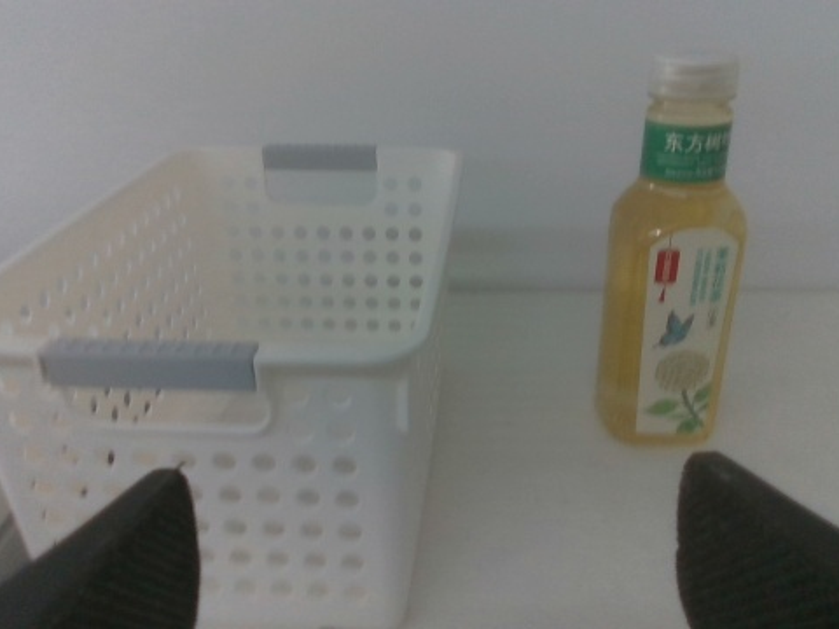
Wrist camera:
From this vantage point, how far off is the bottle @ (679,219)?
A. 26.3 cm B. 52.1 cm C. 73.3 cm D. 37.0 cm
D.
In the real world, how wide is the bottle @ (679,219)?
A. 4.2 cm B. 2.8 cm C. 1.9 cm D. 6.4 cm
D.
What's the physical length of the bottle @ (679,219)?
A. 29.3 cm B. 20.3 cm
B.
